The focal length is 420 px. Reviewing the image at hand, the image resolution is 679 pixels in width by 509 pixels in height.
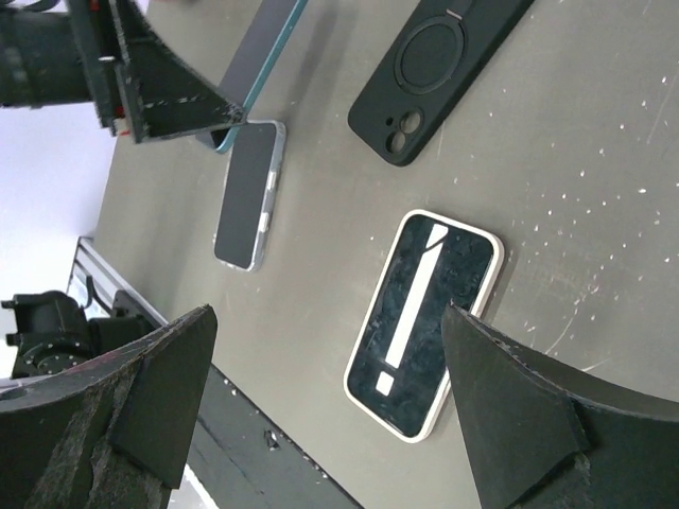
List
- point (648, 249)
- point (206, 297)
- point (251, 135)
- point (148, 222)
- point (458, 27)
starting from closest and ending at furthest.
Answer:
1. point (648, 249)
2. point (458, 27)
3. point (251, 135)
4. point (206, 297)
5. point (148, 222)

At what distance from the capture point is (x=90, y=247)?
2.302ft

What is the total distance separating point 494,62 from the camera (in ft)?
0.900

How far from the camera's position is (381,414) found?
0.295 metres

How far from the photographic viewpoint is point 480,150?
27.6 centimetres

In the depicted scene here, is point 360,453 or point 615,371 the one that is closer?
point 615,371

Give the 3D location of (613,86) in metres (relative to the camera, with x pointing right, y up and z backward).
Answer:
(0.153, 0.096, -0.229)

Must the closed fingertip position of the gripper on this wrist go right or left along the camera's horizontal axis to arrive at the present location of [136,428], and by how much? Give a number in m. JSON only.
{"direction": "left", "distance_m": 0.041}

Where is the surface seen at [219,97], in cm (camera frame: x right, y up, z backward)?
(-8.9, 11.9, -30.5)

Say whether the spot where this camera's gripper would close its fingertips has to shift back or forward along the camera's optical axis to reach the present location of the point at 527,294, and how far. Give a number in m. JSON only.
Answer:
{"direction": "forward", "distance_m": 0.101}

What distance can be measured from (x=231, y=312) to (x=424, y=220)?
242 millimetres

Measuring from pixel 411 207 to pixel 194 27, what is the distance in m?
0.425

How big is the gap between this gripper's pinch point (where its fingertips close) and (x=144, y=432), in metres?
0.071

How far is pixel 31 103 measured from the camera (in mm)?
270

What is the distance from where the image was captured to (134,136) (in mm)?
278

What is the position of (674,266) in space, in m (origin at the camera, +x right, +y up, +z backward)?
(0.168, -0.004, -0.206)

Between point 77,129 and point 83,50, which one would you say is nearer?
point 83,50

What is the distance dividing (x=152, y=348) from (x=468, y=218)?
0.226 meters

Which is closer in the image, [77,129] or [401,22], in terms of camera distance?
[401,22]

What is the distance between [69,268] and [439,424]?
28.70 inches

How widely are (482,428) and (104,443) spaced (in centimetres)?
8.8

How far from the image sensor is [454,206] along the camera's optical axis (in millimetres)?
285

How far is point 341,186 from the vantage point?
0.352 m

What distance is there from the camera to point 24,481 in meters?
0.060

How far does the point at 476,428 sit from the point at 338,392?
0.772ft

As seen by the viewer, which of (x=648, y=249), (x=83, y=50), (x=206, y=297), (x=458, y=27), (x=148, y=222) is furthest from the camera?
(x=148, y=222)

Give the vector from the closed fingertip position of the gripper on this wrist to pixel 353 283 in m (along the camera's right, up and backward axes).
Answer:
(0.015, 0.000, -0.186)
